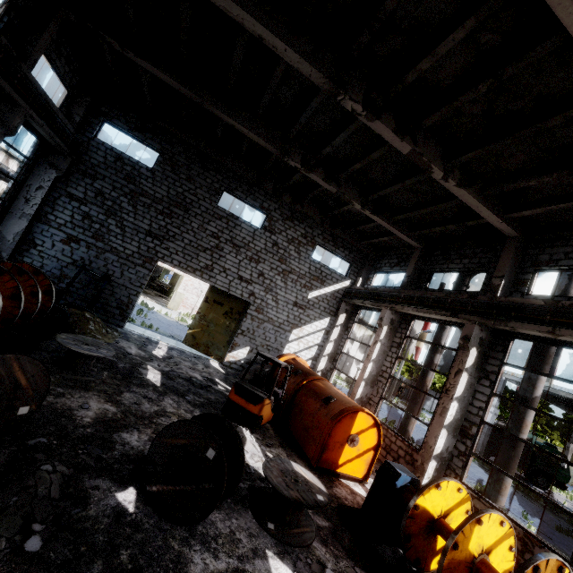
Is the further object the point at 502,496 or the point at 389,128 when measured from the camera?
the point at 502,496

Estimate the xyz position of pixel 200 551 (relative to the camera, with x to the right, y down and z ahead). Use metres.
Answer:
(-1.33, 4.11, 4.45)

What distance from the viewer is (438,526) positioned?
600 centimetres

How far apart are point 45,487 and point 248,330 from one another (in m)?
12.7

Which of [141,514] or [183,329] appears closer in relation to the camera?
[141,514]

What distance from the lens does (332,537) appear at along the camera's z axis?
6.11m

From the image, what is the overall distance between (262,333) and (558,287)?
43.5 ft

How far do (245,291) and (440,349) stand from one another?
10.4m

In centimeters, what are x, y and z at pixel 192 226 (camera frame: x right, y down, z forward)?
(-506, -322, 1551)

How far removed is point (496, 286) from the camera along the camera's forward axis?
409 inches

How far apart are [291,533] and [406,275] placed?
12342 mm

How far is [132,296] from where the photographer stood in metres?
14.7

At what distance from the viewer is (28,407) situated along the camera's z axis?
4.89 m

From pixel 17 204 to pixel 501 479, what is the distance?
2143cm

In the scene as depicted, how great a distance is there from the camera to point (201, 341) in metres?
17.0

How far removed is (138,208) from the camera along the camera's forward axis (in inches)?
575

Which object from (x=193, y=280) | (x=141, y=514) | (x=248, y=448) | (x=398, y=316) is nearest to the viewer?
(x=141, y=514)

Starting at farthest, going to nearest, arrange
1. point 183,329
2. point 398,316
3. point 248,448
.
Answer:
1. point 183,329
2. point 398,316
3. point 248,448

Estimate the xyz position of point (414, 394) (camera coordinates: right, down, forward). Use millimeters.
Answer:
(5893, 4948, 13141)

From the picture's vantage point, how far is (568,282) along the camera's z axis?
988 cm

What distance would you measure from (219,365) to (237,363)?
107 cm

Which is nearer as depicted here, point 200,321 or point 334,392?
point 334,392

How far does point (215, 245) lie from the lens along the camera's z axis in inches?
627
